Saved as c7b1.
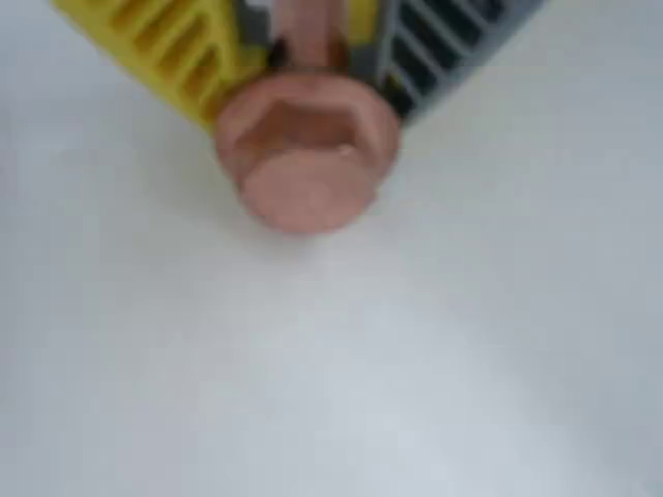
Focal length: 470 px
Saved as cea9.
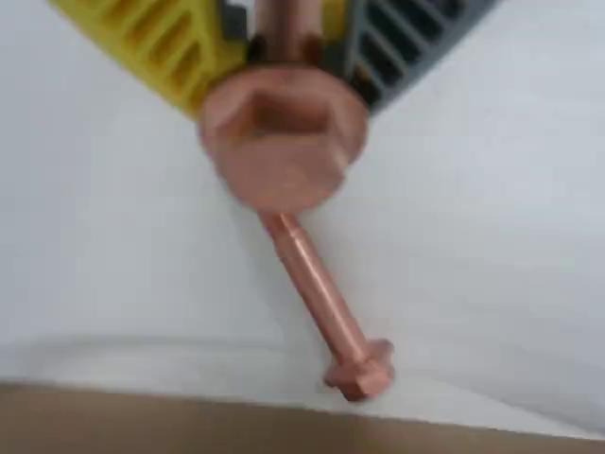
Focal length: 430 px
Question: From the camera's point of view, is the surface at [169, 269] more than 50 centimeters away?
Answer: no

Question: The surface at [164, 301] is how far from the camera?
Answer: about 21 centimeters

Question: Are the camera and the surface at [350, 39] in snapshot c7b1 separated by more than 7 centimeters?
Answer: yes

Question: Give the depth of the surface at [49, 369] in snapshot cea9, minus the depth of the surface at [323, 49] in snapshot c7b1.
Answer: 11 centimeters

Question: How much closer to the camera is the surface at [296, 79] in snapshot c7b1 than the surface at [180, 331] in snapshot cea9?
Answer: 13 centimeters

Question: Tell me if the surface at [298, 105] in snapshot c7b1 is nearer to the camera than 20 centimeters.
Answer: yes

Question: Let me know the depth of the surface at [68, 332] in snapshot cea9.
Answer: about 20 centimeters

